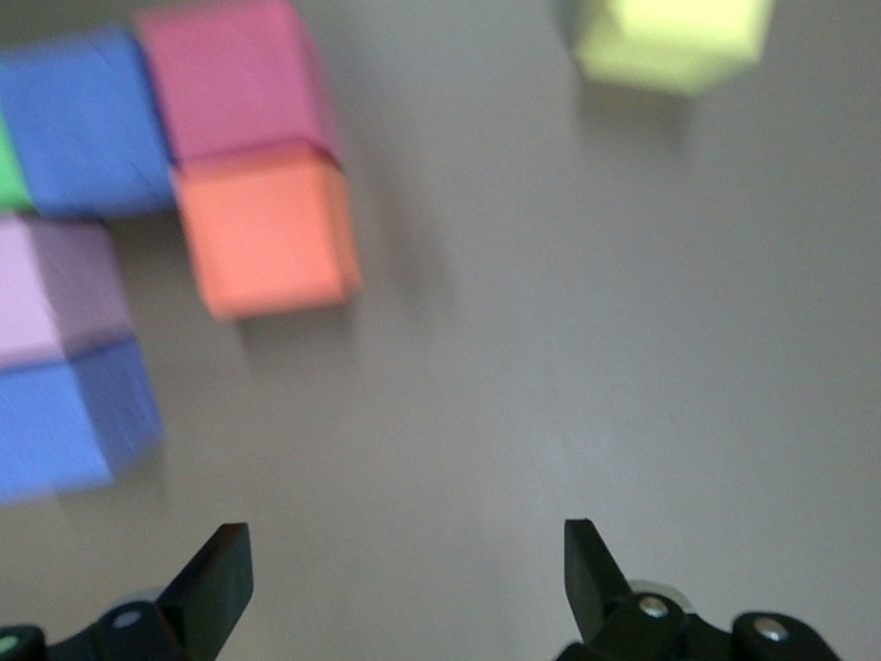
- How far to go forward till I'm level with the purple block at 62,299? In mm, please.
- 92 mm
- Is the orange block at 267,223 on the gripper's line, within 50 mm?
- No
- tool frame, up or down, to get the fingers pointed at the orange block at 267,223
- Up
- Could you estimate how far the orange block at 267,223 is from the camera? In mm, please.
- 223 mm
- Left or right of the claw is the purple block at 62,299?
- Left
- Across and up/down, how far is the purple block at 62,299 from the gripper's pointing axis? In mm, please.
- 166 mm to the left; 65 mm up
